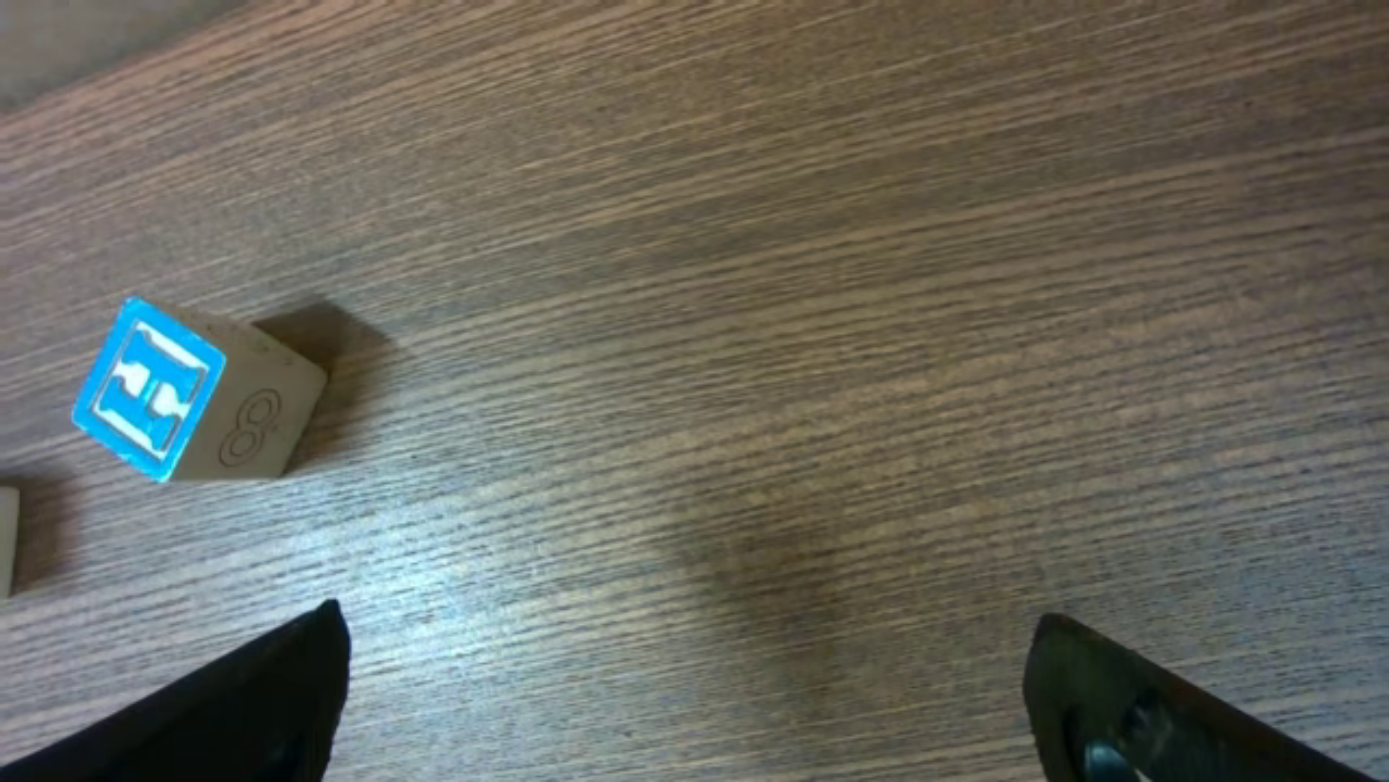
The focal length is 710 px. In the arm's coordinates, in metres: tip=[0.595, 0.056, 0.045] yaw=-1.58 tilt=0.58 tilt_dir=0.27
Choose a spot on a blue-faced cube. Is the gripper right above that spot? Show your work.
Blue-faced cube: pixel (200, 392)
Spot straight below the gripper: (733, 588)
Gap right in the picture ≈ -0.105 m
Gap up in the picture ≈ 0.039 m
Picture right, in the arm's axes = (cos(yaw), sin(yaw)) = (cos(-1.58), sin(-1.58)) = (-0.009, -1.000)
Picture up, in the arm's axes = (-sin(yaw), cos(yaw)) = (1.000, -0.009)
Move = gap right · picture right + gap up · picture up = -0.105 · (-0.009, -1.000) + 0.039 · (1.000, -0.009) = (0.040, 0.105) m
Goal = tip + move = (0.595, 0.056) + (0.040, 0.105) = (0.635, 0.161) m
Distance to move = √(0.040² + 0.105²) = 0.112 m
Lined up (within 0.02 m)? 0.112 ≥ 0.02, so no
